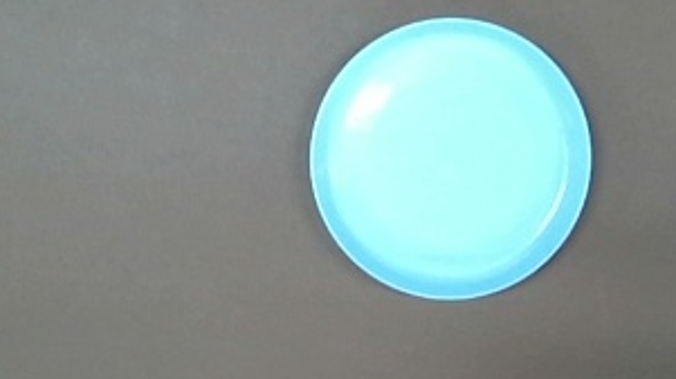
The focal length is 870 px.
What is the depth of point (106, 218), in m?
0.61
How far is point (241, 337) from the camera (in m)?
0.62
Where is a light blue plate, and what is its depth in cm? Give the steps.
Position in the image: (452, 133)
Edge pixels: (450, 19), (450, 299)
Span in pixels = 299 - 19 = 280 px
Real span ≈ 18.7 cm
Distance from the camera = focal length × real span / span in pixels = 870 × 18.7 / 280 = 58.1 cm
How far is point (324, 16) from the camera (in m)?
0.59
